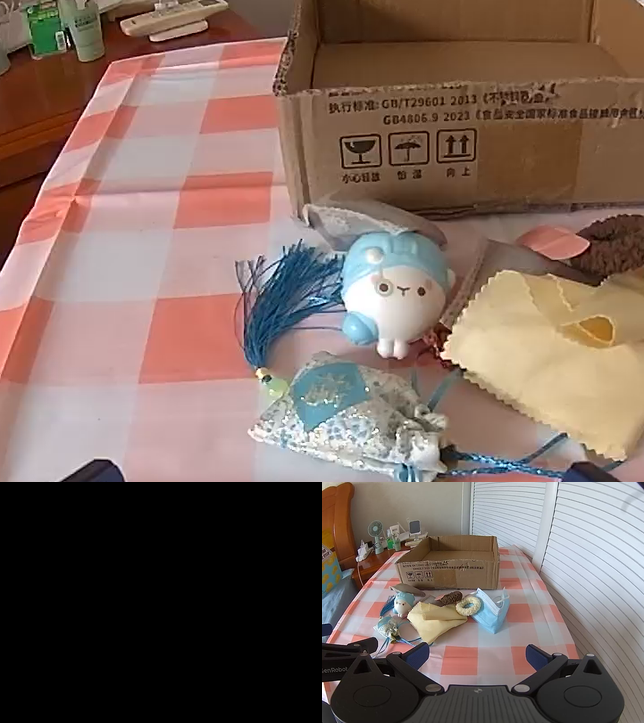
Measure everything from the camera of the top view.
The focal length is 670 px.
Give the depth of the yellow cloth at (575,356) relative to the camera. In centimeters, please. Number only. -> 25.2
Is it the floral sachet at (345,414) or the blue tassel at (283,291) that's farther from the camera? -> blue tassel
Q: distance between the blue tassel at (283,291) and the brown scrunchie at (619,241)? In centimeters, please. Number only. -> 15.9
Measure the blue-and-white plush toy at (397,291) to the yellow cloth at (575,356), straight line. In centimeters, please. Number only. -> 7.6
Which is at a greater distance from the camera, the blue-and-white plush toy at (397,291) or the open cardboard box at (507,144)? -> open cardboard box
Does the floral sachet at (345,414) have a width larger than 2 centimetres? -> Yep.
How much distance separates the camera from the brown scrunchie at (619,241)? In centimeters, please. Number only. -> 27.9
